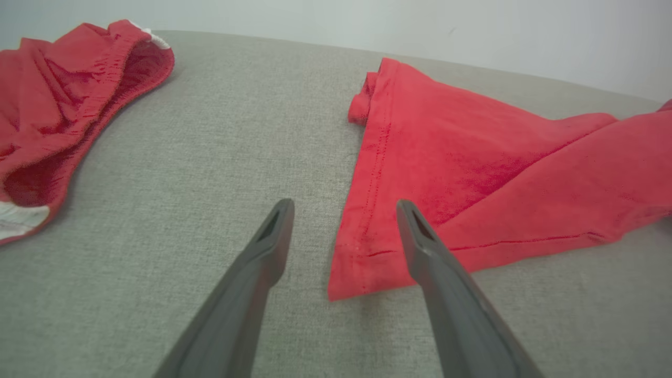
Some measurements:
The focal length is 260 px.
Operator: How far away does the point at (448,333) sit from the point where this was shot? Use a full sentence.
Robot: The point at (448,333) sits 0.066 meters from the camera.
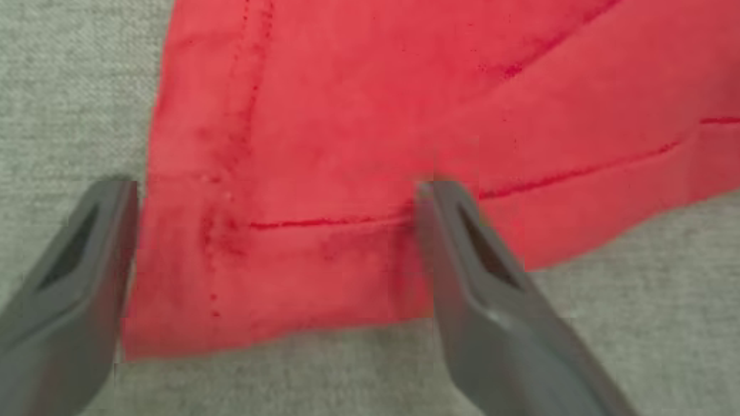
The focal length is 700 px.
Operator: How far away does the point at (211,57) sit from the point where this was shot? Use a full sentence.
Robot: The point at (211,57) sits 0.119 meters from the camera.
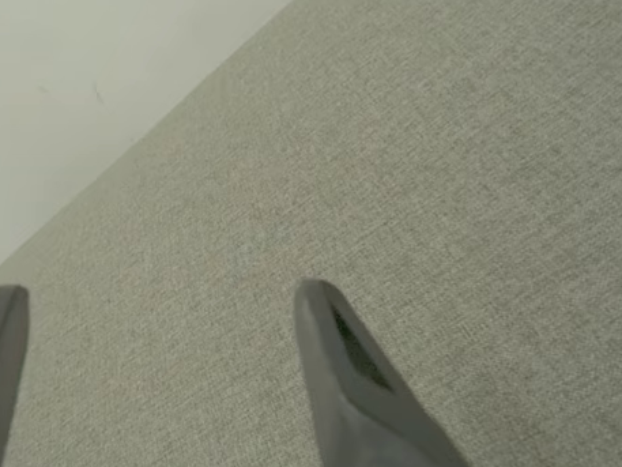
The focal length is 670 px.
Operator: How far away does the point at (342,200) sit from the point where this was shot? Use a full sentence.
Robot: The point at (342,200) sits 0.256 meters from the camera.
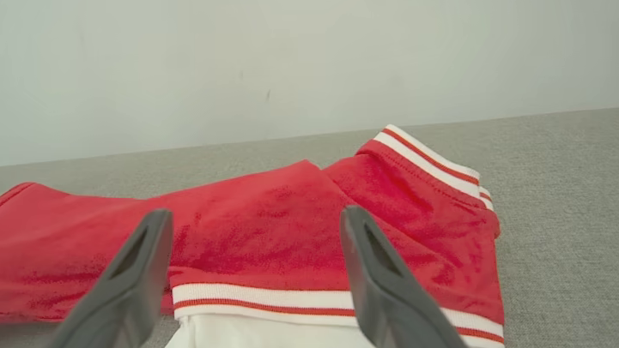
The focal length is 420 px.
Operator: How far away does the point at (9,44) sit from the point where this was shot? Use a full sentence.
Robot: The point at (9,44) sits 0.640 meters from the camera.
